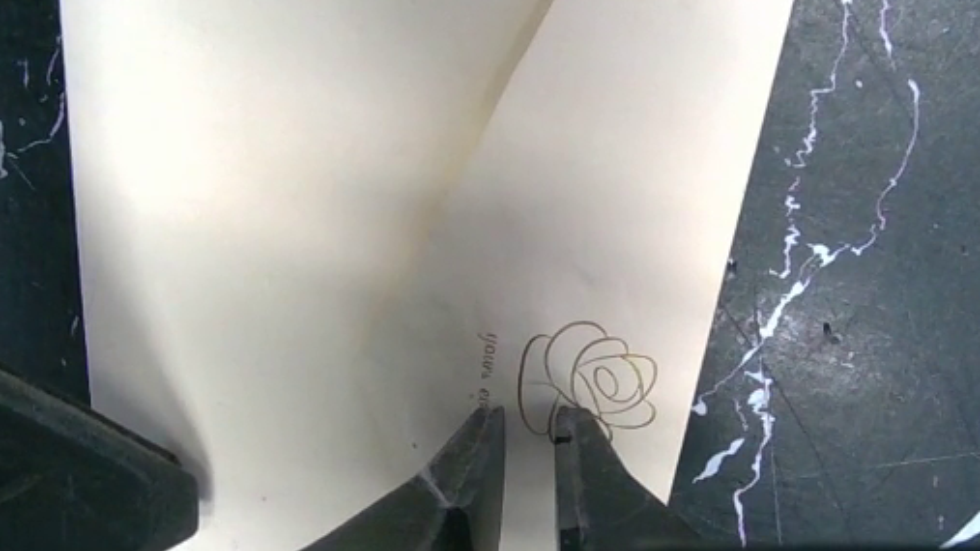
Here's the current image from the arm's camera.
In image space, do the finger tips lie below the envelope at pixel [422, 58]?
yes
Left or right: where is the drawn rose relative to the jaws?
right
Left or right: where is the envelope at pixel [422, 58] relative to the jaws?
left
